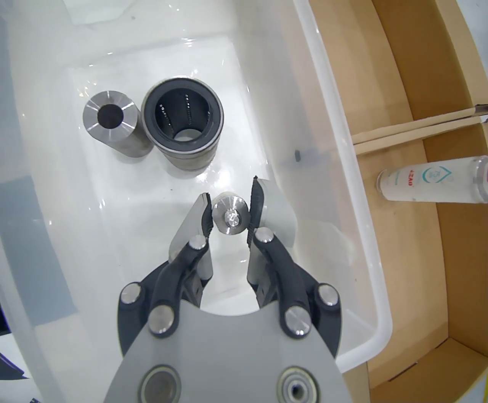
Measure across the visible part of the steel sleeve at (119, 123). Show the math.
Real size ≈ 3.7 cm
Endpoints: (108, 145), (132, 101)
Apparent size = √((132 - 108)² + (145 - 101)²) = 50 px
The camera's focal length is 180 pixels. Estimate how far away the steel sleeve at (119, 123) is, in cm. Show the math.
Distance from the camera = focal length × real size / apparent size = 180 × 3.7 / 50 = 13.3 cm
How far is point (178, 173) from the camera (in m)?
0.185
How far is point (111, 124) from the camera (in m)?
0.134
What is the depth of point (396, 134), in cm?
14.6
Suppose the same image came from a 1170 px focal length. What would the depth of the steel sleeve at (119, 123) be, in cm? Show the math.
Distance from the camera = focal length × real size / apparent size = 1170 × 3.7 / 50 = 86.6 cm
